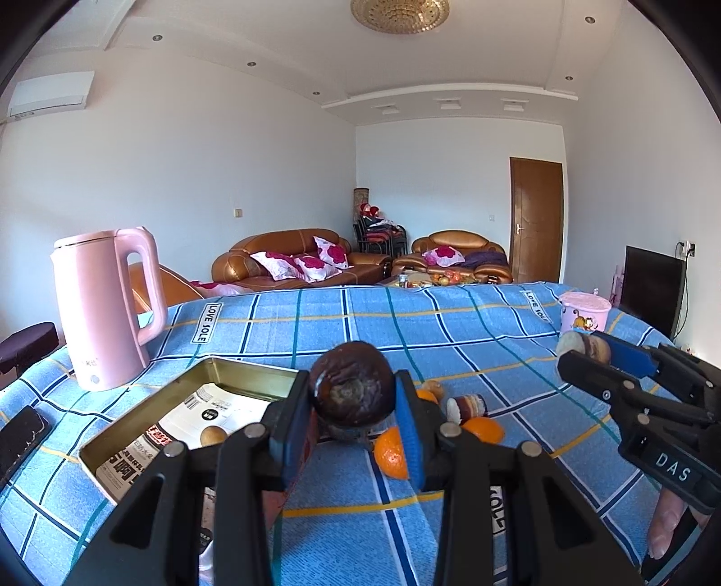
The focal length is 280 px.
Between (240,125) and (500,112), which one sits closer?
(240,125)

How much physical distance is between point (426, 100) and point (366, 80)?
929 mm

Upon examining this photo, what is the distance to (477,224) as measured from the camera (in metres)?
3.772

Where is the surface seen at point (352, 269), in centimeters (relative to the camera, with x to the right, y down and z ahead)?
(-0.3, -44.2, 309.9)

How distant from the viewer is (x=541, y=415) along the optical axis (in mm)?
223

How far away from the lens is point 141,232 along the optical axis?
0.934 feet

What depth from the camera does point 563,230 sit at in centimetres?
318.4

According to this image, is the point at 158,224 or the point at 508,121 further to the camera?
the point at 508,121

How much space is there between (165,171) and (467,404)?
8.630 feet

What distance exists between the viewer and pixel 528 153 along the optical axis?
3089mm

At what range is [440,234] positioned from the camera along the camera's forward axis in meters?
3.773

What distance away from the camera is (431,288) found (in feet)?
1.664

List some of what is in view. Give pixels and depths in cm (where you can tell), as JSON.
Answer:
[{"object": "dark brown round fruit", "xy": [352, 383], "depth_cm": 10.5}, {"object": "open metal tin", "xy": [135, 424], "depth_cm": 17.7}, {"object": "blue plaid cloth", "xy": [406, 325], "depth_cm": 43.1}, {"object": "pink kettle", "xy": [106, 307]}, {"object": "small tan fruit", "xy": [213, 435], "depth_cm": 19.2}]

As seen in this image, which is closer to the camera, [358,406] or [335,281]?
[358,406]

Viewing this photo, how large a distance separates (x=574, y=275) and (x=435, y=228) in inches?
91.33

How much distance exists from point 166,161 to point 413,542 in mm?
2712

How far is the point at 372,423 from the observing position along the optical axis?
0.104 metres

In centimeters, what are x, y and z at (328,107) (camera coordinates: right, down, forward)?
(-37.1, -302.5, 335.2)
